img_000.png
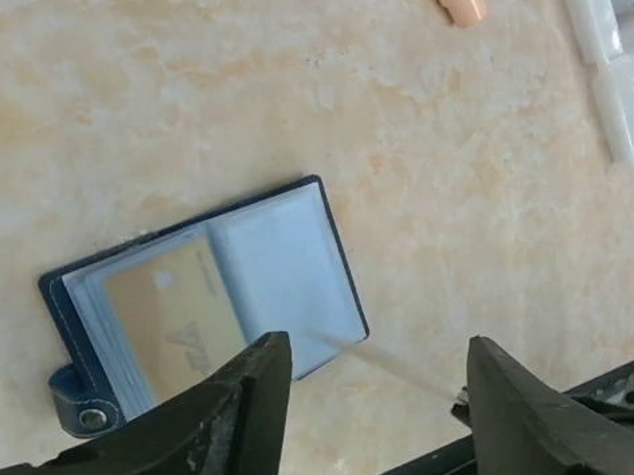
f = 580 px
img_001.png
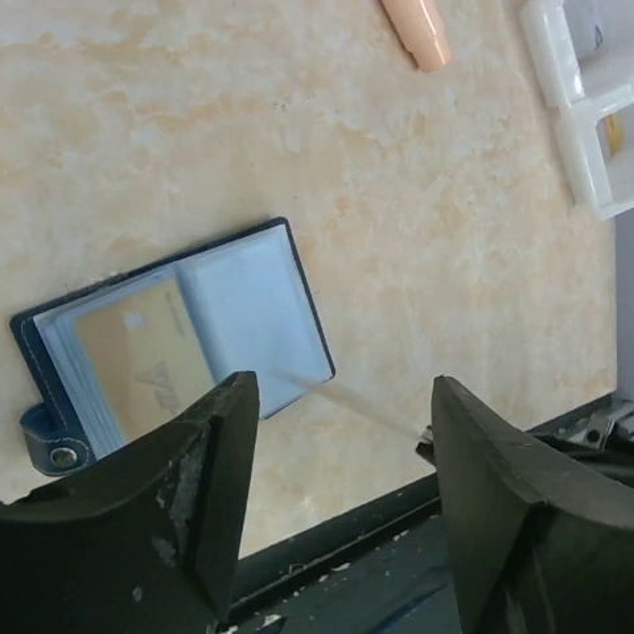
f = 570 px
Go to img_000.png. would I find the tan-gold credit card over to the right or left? left
